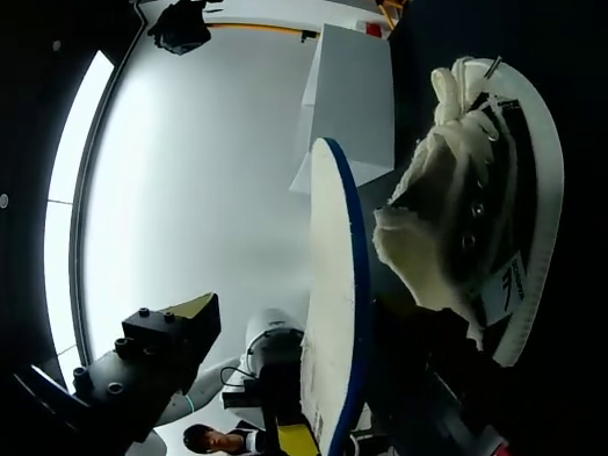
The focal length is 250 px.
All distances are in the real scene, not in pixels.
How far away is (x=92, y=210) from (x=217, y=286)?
122.9 centimetres

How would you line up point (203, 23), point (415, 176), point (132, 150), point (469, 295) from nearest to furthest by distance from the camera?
point (469, 295)
point (415, 176)
point (203, 23)
point (132, 150)

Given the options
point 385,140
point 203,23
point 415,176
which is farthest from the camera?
point 203,23

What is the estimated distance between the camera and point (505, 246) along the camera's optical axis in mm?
97

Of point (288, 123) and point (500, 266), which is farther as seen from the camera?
point (288, 123)

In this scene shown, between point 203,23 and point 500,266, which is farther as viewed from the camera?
point 203,23

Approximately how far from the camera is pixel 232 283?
1.56 meters

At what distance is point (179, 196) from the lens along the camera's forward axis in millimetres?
1496

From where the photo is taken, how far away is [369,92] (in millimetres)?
357

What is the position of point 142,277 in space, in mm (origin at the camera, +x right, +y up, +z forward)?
(-1171, -384, 1484)

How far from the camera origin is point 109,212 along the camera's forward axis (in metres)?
1.44

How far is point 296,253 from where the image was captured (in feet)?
5.26

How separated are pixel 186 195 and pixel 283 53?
4.098 ft

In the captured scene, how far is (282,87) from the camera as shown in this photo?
1.51 meters

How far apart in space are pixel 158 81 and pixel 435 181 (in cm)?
209.9

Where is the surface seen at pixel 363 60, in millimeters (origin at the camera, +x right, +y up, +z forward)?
(110, 297, 357)

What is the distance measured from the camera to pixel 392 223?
119 mm

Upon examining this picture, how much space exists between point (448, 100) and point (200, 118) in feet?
5.62

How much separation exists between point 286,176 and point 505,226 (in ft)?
4.99

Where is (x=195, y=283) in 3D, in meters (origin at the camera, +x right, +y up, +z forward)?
(-0.733, -0.388, 1.529)

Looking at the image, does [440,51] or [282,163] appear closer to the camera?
[440,51]

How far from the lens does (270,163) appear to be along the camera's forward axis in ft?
5.07

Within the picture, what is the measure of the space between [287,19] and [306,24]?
188 millimetres
